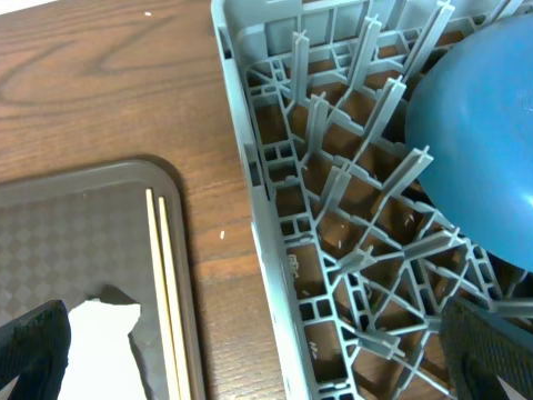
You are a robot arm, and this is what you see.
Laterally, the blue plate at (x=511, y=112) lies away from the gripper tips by 15 cm to the right.
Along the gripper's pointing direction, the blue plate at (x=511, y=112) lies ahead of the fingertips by 15 cm.
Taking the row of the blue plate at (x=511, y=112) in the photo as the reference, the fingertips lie below it.
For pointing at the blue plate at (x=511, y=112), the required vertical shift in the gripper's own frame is up.
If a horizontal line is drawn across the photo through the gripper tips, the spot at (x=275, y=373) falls below it.
